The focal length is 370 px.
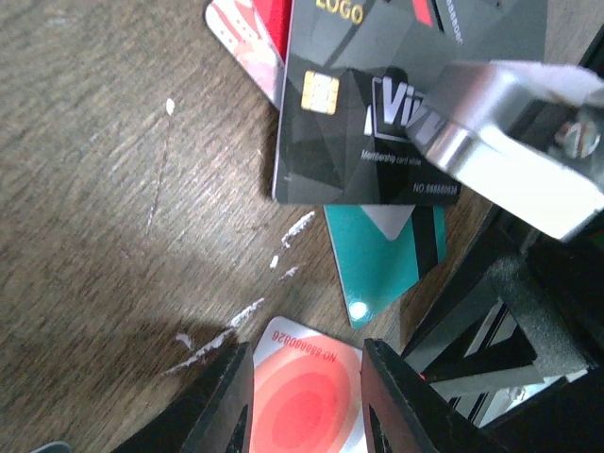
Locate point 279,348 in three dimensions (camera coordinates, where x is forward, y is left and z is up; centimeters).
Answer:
(10.4, 0.7, -3.3)

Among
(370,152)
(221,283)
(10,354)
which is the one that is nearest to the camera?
(10,354)

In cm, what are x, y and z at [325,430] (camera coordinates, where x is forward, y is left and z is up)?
(12.4, -0.7, -6.8)

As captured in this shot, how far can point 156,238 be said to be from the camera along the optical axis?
0.08 metres

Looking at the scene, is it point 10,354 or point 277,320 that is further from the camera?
point 277,320

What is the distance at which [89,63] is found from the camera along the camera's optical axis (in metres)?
0.06

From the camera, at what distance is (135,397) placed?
0.266ft

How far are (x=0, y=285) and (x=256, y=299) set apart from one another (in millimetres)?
52

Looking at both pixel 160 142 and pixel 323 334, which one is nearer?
pixel 160 142

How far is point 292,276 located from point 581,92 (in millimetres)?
75

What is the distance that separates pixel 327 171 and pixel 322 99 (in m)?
0.02

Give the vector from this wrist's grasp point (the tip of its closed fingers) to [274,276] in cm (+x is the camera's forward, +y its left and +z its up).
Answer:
(0.3, 0.9, 2.2)

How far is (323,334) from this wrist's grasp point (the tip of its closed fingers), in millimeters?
20

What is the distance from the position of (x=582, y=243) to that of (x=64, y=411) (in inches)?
5.48

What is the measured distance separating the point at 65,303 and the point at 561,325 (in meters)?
0.15

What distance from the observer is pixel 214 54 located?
76 mm

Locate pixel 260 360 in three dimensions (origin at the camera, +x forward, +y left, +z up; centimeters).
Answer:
(10.1, 1.3, -3.6)

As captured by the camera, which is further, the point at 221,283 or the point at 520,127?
the point at 221,283

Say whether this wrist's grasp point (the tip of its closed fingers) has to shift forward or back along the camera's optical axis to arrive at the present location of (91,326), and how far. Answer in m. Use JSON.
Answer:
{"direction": "back", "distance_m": 0.023}

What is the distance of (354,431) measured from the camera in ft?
0.44

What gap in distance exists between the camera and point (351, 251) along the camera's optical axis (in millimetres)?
113

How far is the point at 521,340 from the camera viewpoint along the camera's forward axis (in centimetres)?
15.3

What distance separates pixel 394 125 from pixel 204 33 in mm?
61

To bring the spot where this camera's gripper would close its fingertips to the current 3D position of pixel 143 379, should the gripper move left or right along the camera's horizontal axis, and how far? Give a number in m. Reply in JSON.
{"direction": "left", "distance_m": 0.037}

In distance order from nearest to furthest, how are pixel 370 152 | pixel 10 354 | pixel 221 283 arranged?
1. pixel 10 354
2. pixel 221 283
3. pixel 370 152

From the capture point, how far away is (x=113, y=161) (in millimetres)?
69

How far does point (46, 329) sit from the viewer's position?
0.07 m
